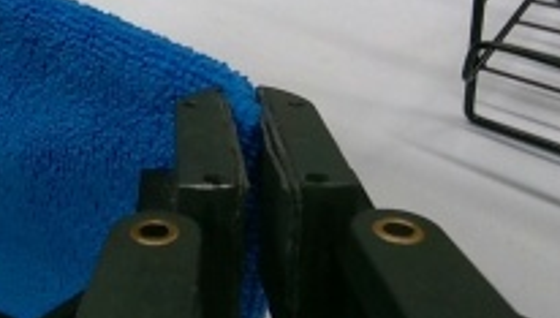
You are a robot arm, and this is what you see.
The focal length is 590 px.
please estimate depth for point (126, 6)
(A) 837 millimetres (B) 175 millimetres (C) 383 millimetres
(C) 383 millimetres
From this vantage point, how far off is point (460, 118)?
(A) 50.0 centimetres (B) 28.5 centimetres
(B) 28.5 centimetres
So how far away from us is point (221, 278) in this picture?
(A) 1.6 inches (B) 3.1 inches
(B) 3.1 inches
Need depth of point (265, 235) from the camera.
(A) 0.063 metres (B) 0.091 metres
(B) 0.091 metres
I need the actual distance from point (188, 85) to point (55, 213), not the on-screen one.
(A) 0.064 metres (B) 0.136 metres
(A) 0.064 metres
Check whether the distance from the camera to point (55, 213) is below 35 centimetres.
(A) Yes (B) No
(A) Yes
